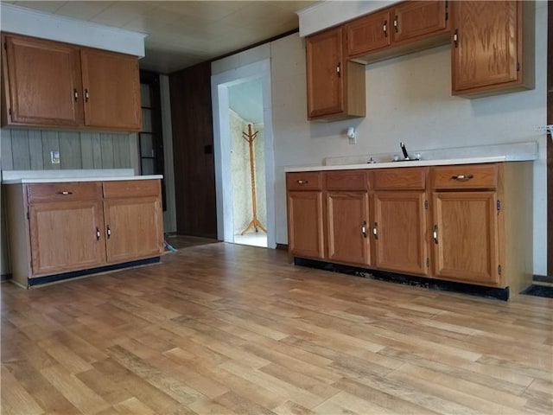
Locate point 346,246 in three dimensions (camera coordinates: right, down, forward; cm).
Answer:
(56, 31, 339)

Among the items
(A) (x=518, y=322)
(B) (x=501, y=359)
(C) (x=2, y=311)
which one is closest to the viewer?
(B) (x=501, y=359)

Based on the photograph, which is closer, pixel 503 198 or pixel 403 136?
pixel 503 198

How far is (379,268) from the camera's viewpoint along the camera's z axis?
3.16 m

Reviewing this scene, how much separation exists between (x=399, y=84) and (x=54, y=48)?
123 inches

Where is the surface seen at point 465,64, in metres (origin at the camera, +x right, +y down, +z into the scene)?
(1.27, -0.96, 2.86)

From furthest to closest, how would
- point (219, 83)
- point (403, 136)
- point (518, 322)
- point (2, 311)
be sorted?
1. point (219, 83)
2. point (403, 136)
3. point (2, 311)
4. point (518, 322)

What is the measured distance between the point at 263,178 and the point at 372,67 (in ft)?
10.6

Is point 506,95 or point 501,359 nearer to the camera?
point 501,359

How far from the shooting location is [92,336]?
7.39ft

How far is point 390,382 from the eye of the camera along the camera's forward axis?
5.34ft

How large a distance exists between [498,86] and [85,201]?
3302 millimetres

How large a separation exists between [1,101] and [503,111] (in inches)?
161

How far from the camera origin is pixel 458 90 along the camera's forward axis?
9.55 ft

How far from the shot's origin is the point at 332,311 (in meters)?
2.51

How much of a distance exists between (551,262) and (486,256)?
635 millimetres

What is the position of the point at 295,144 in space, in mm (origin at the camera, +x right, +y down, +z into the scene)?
(201, -679, 4602)

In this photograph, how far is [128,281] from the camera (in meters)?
3.50

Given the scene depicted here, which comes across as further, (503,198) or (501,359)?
(503,198)

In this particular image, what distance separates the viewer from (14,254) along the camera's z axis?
3.70m

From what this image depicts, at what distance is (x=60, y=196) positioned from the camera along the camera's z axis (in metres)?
3.53

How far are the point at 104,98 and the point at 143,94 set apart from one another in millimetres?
1977

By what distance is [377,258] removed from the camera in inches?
125
